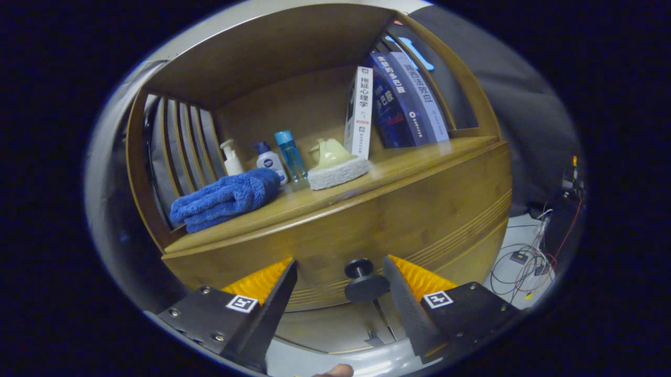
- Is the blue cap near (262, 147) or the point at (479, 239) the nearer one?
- The point at (479, 239).
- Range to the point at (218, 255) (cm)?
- Approximately 13.6 centimetres.
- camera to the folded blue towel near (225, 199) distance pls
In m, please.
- Approximately 0.188 metres.
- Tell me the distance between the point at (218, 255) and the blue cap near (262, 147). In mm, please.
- Approximately 345 millimetres.
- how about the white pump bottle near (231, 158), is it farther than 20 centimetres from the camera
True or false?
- True.
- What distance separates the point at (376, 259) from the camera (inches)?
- Approximately 6.0 inches.
